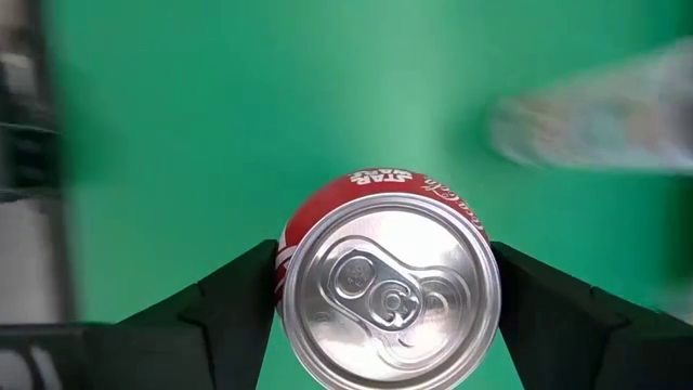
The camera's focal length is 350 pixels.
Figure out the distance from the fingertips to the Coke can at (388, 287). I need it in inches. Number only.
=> 1.0
